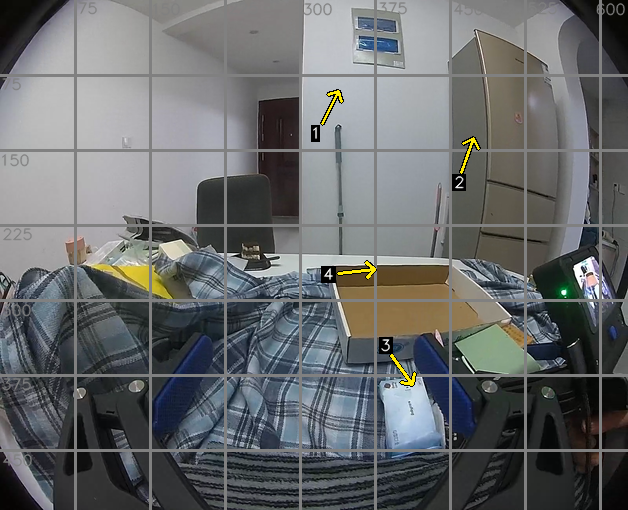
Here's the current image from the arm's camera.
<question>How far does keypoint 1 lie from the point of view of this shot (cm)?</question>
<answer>about 119.3 centimetres</answer>
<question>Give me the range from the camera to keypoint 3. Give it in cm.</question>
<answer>about 18.6 centimetres</answer>
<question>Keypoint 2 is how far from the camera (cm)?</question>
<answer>about 90.6 centimetres</answer>
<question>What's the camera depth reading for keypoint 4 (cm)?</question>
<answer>about 40.4 centimetres</answer>
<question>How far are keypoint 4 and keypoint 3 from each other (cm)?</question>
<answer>about 24.1 centimetres</answer>
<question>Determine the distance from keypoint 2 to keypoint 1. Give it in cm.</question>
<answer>about 83.4 centimetres</answer>
